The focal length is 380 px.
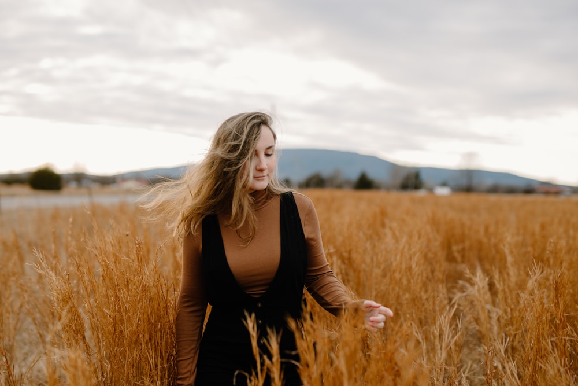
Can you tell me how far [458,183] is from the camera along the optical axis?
67375 mm

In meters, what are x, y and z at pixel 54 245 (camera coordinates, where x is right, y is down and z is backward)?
(-1.33, 0.30, -2.12)

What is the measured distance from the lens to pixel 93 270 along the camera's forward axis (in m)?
1.81

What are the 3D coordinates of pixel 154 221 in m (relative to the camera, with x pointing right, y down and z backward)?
(-0.69, 0.15, -1.92)

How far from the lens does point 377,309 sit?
140 cm

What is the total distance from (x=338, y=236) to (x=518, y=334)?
4.77ft

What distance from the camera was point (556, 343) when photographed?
5.94 feet

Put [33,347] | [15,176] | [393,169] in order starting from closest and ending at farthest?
[33,347]
[15,176]
[393,169]

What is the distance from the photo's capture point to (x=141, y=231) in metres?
5.40

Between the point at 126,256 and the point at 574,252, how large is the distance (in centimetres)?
332

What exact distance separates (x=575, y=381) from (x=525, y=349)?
0.74 feet

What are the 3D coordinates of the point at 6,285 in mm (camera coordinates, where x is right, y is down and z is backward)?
(-2092, 680, -2781)

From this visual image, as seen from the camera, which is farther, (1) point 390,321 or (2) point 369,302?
(1) point 390,321

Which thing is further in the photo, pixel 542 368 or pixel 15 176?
pixel 15 176

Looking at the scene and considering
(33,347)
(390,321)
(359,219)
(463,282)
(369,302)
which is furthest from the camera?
(359,219)

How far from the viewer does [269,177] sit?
5.79 ft

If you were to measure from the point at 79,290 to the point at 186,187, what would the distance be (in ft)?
4.77

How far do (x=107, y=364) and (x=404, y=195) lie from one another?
1451cm

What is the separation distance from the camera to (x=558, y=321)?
65.6 inches

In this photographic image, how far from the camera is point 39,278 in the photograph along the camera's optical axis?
345 centimetres

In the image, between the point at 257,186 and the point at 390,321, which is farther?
the point at 390,321

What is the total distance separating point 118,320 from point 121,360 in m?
0.18

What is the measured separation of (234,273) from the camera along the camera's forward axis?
5.31 ft
